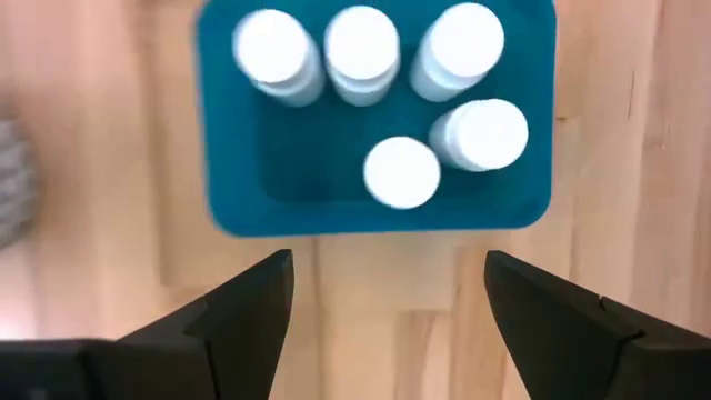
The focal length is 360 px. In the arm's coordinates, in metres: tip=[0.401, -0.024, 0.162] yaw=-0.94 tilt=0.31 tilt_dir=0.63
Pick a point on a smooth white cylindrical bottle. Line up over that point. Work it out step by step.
Smooth white cylindrical bottle: pixel (274, 50)
Where the gripper would land: (376, 230)
Gap right in the picture ≈ -0.052 m
Gap up in the picture ≈ 0.092 m
Picture right, in the arm's axes = (cos(yaw), sin(yaw)) = (cos(-0.94), sin(-0.94)) = (0.590, -0.808)
Picture up, in the arm's axes = (-sin(yaw), cos(yaw)) = (0.808, 0.590)
Move = gap right * picture right + gap up * picture up = -0.052 * (0.590, -0.808) + 0.092 * (0.808, 0.590) = (0.044, 0.096) m
New position = tip + move = (0.401, -0.024) + (0.044, 0.096) = (0.445, 0.072) m
Length of the move = sqrt(0.044^2 + 0.096^2) = 0.106 m
Lined up to begin with (within 0.02 m)? 0.106 >= 0.02, so no
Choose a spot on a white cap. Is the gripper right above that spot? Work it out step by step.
White cap: pixel (401, 170)
Where the gripper would land: (376, 230)
Gap right in the picture ≈ 0.012 m
Gap up in the picture ≈ 0.033 m
Picture right, in the arm's axes = (cos(yaw), sin(yaw)) = (cos(-0.94), sin(-0.94)) = (0.590, -0.808)
Picture up, in the arm's axes = (-sin(yaw), cos(yaw)) = (0.808, 0.590)
Move = gap right * picture right + gap up * picture up = 0.012 * (0.590, -0.808) + 0.033 * (0.808, 0.590) = (0.034, 0.010) m
New position = tip + move = (0.401, -0.024) + (0.034, 0.010) = (0.435, -0.014) m
Length of the move = sqrt(0.034^2 + 0.010^2) = 0.035 m
Lined up (within 0.02 m)? 0.035 >= 0.02, so no
